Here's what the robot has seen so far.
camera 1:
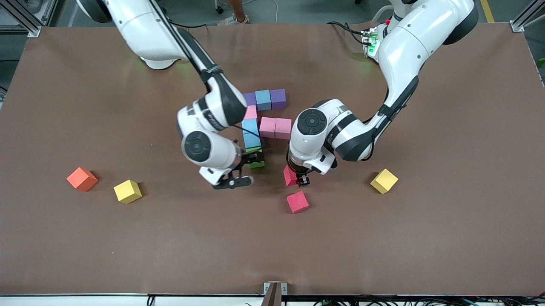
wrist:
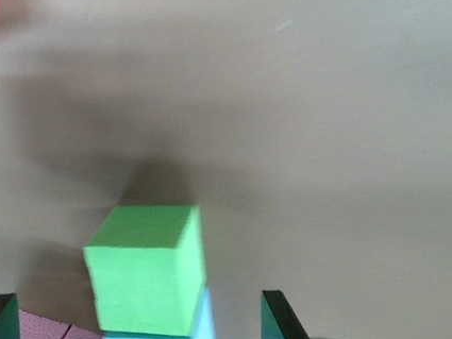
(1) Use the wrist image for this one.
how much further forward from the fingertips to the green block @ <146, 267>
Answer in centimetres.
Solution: 7.6 cm
